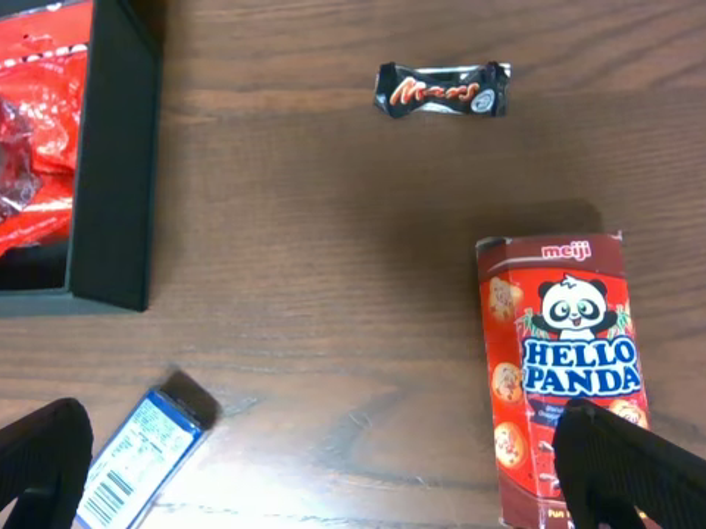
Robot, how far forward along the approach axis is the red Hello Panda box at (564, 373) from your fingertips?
11.4cm
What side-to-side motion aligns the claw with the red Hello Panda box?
11.6cm right
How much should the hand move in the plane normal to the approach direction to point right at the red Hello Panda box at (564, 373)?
11.6cm right / 7.3cm down
